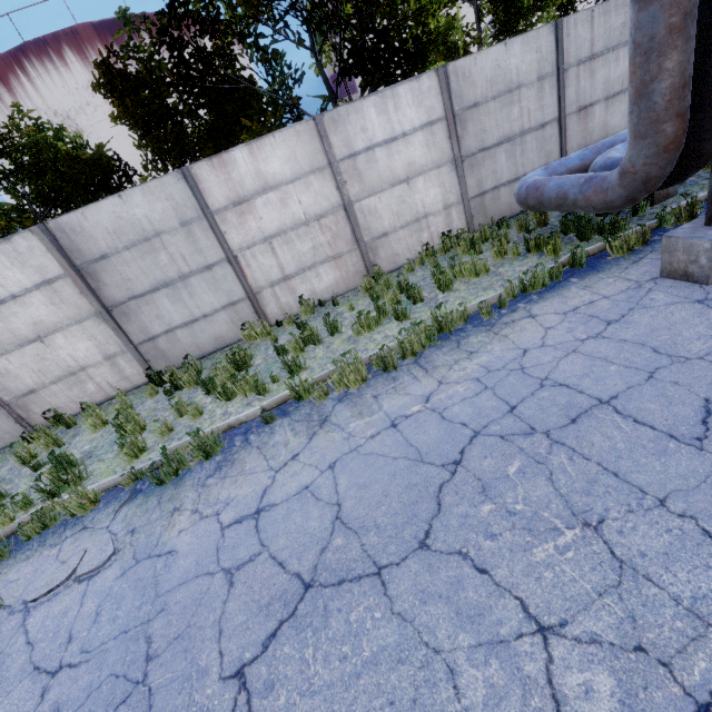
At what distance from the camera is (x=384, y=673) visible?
2250mm

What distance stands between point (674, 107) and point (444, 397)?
430 cm

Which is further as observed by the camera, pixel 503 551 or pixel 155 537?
pixel 155 537

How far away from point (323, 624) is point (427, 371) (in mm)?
3130

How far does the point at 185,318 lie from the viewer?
8.16 meters

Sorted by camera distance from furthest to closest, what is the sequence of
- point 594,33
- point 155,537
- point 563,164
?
point 594,33, point 563,164, point 155,537

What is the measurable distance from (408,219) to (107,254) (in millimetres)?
6673

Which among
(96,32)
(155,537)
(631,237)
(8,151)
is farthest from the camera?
(96,32)

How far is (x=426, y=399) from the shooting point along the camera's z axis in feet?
14.4

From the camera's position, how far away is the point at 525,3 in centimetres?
1220

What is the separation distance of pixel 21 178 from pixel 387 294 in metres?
12.8

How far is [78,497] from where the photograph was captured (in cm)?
477

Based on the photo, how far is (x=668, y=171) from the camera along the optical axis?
4578 mm

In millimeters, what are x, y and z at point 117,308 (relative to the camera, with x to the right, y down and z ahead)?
(-5164, -1023, 7703)

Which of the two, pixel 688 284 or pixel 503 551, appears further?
pixel 688 284

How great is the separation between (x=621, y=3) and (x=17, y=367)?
51.0 ft

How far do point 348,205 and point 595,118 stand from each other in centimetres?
682

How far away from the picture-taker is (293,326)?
8.31 metres

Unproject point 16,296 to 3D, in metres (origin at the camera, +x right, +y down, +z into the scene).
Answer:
(-6.65, -1.17, 6.97)

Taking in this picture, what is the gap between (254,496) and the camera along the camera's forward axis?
4.00 meters

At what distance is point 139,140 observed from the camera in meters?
8.58

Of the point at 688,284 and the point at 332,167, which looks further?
the point at 332,167

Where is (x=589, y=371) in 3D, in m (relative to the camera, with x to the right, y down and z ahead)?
(2.51, 0.16, 3.84)
